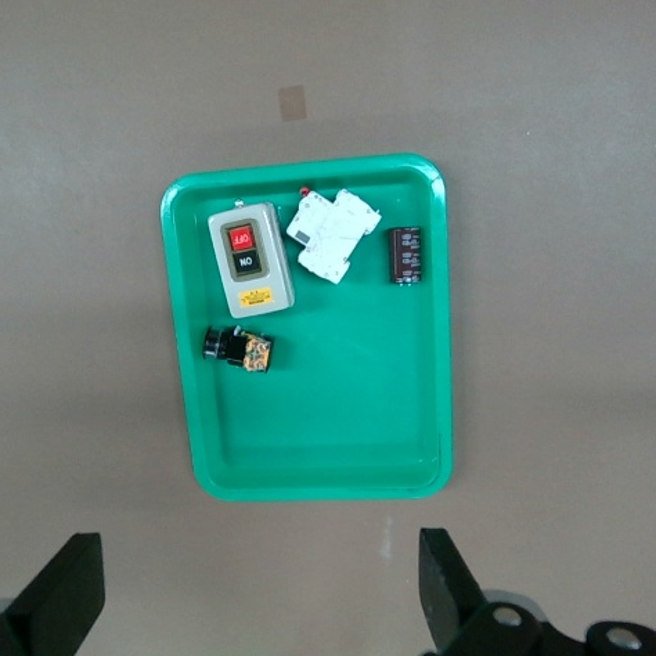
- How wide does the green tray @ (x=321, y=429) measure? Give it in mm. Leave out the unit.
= 264
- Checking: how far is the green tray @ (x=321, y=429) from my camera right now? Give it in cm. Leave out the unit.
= 56.0
